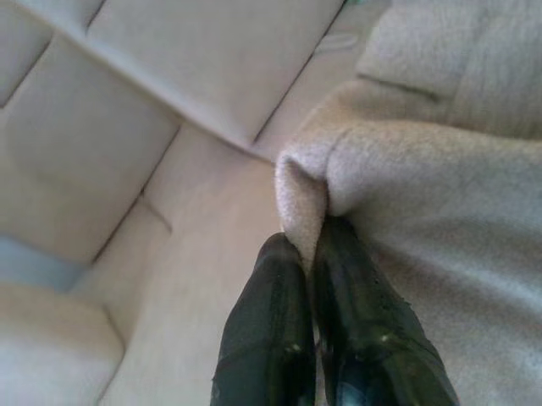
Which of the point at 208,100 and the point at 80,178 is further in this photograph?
the point at 80,178

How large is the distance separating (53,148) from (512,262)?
1.020 metres

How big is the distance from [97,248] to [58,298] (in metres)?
0.212

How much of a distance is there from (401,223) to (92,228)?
1037 mm

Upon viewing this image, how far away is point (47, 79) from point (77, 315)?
0.591 metres

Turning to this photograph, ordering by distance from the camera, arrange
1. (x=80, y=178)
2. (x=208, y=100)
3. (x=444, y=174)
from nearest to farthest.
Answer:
(x=444, y=174) < (x=208, y=100) < (x=80, y=178)

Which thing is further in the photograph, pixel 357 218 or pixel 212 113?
pixel 212 113

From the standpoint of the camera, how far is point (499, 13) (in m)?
0.074

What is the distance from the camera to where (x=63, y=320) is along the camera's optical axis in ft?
2.531

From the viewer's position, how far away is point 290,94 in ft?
2.706

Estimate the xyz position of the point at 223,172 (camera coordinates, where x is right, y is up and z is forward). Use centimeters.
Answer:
(-11.9, 8.9, 85.2)

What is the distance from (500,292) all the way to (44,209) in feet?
3.419

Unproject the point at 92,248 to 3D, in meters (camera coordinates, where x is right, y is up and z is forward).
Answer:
(-0.517, -0.117, 0.983)

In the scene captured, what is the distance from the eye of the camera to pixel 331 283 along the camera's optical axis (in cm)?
6.7

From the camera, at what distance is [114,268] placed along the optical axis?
93.8 centimetres

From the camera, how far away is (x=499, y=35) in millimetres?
74

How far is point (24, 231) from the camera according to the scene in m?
0.885

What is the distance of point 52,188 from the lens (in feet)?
2.917

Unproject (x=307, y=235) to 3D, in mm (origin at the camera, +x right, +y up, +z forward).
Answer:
(8, -6, 76)

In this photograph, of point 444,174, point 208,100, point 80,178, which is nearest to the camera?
point 444,174

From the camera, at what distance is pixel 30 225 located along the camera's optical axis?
887 millimetres

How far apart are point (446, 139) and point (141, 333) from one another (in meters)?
0.858
